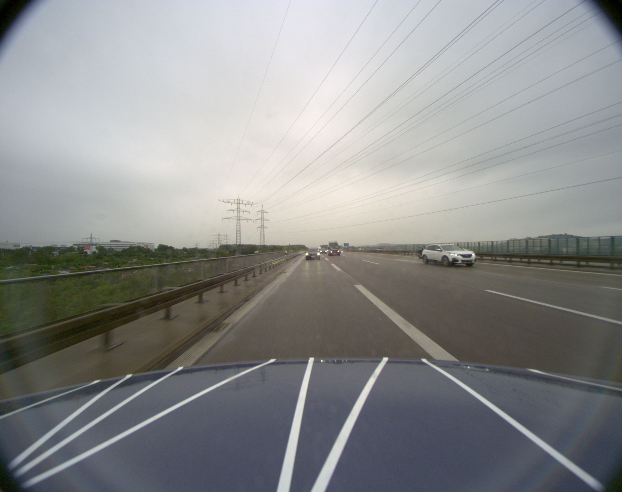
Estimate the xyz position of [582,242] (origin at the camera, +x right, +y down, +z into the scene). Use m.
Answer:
(34.76, -0.74, 28.13)

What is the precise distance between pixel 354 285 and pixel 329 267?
843 centimetres

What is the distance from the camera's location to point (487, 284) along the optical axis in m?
8.29

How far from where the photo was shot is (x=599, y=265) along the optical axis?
1160cm

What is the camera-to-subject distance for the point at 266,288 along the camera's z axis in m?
9.08

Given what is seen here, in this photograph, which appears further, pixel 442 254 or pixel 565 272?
pixel 442 254

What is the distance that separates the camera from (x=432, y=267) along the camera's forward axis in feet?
50.2

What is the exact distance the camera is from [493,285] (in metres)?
8.18

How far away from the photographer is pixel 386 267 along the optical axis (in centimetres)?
1556

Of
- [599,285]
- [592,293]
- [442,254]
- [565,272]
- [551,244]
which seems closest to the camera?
[592,293]

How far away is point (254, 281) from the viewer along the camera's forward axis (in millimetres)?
10174

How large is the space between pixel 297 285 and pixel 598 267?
15765mm

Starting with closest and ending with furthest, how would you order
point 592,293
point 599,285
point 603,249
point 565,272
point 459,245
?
point 592,293
point 599,285
point 565,272
point 603,249
point 459,245

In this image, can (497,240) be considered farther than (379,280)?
Yes

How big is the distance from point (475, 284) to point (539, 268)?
8.60 m

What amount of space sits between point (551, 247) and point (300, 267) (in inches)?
1509

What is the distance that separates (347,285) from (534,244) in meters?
41.7

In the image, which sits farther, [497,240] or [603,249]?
[497,240]

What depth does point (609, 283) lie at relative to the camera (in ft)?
26.1

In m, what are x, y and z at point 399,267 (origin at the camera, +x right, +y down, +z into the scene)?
(6.20, 1.36, 15.50)

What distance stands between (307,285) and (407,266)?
10.1 m

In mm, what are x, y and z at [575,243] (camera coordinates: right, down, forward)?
(34621, -609, 28682)

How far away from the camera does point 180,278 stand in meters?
6.45
